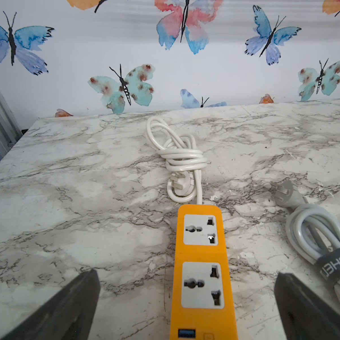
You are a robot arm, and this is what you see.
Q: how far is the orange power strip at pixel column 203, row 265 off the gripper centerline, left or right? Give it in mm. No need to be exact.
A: right: 15 millimeters
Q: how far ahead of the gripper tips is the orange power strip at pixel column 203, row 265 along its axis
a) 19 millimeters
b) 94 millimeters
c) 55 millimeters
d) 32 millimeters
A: c
